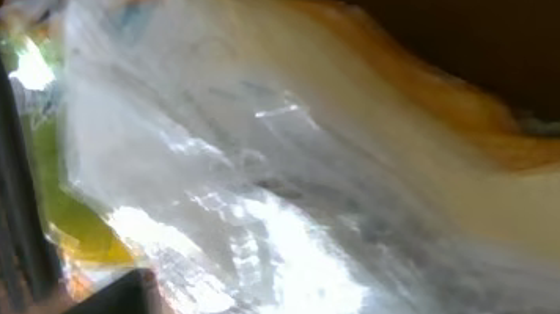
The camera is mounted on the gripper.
**Question:** I want to know how far the point at column 417, row 256 is from the camera. Report lengths in m. Reply in plain English.
**Answer:** 0.076 meters or so.

**Question:** dist the point at column 238, row 135 to the point at column 260, row 153? Report lengths in m. Reply in plain English.
**Answer:** That's roughly 0.007 meters.

**Question:** Quick one: the point at column 40, row 242 or the point at column 213, row 186, which is farther out from the camera? Reply in plain English.
**Answer:** Farther: the point at column 40, row 242

**Question:** what depth is the point at column 516, row 127 at
Report lengths in m. Reply in plain English.
**Answer:** 0.089 meters or so.

